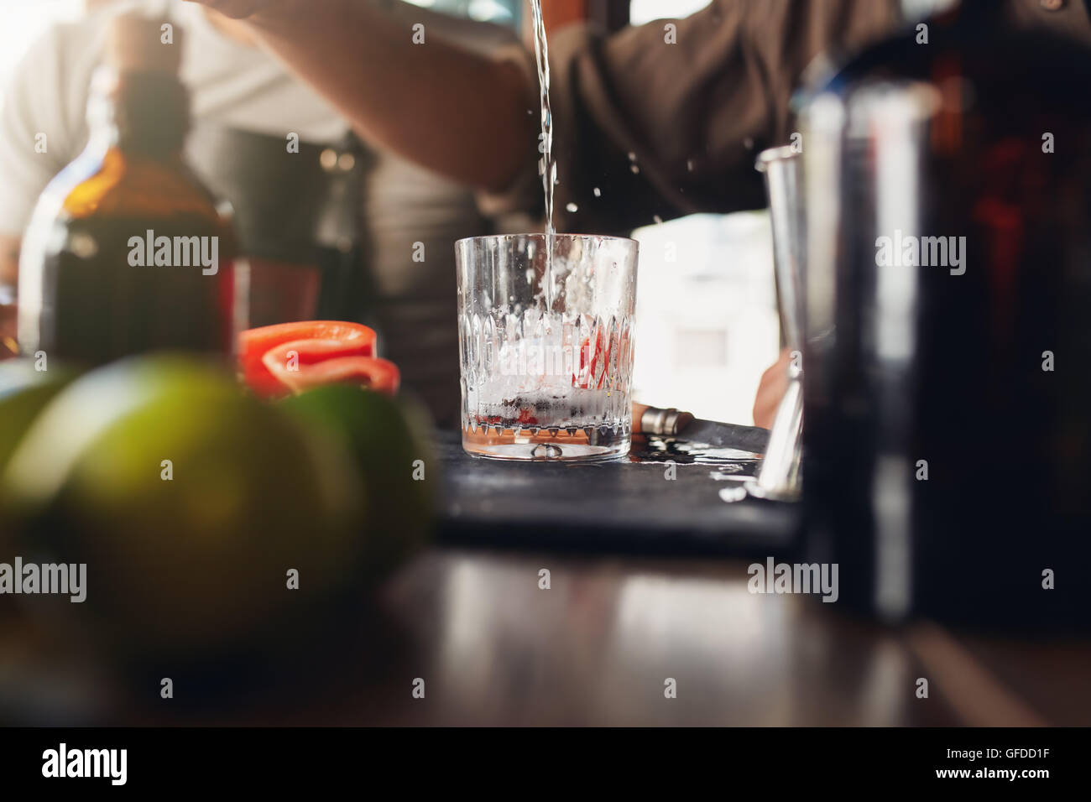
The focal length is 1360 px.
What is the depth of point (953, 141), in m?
0.335
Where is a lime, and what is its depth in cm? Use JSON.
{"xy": [380, 465], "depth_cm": 37.4}
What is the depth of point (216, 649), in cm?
30.9
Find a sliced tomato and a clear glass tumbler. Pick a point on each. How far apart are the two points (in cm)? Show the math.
Sliced tomato: pixel (336, 373), depth ~ 60.2 cm
Clear glass tumbler: pixel (546, 345), depth ~ 62.5 cm
Gap in the image plane ~ 9.4 cm
Depth gap = 62.5 - 60.2 = 2.3 cm
Distance = sqrt(gap in the image plane**2 + depth gap**2) = sqrt(9.4**2 + 2.3**2) = 9.7 cm
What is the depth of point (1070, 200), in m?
0.336
